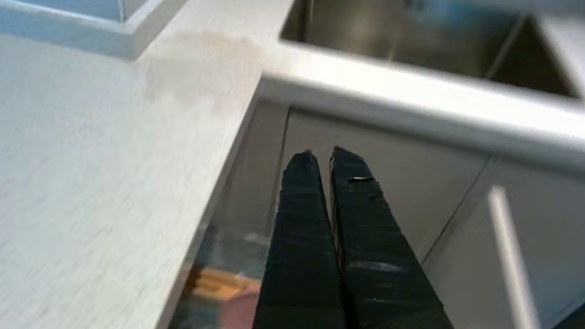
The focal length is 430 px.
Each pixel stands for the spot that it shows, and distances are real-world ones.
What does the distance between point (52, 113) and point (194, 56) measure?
209 mm

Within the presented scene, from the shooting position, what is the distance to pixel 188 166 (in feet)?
1.46

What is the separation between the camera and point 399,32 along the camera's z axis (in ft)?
3.78

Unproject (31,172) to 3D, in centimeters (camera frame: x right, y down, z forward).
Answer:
(-25.3, 0.8, 40.6)

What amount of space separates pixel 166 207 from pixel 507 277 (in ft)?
1.33

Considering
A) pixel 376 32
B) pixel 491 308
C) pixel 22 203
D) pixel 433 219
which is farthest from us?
pixel 376 32

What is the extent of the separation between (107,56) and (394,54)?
32.60 inches

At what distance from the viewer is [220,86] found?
0.56m

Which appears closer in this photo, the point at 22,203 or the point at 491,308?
the point at 22,203

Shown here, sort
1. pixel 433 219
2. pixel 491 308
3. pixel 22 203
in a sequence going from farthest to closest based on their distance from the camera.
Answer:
pixel 433 219, pixel 491 308, pixel 22 203

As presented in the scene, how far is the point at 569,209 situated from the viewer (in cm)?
69.7

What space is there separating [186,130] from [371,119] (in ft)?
0.95

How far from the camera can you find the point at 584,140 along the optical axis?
0.61 meters

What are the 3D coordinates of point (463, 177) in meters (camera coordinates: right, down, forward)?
(0.275, 0.022, 0.698)

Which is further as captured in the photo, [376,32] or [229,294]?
[376,32]

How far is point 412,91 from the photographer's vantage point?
2.032ft

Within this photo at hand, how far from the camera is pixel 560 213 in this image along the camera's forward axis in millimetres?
706

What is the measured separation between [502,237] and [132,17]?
0.57 metres

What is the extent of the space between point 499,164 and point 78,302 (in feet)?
1.99

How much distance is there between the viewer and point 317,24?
3.856 ft

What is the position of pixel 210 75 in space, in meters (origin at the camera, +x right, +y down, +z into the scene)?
(-0.111, -0.119, 0.580)

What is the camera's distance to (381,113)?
2.081 feet

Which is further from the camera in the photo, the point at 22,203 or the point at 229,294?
the point at 229,294
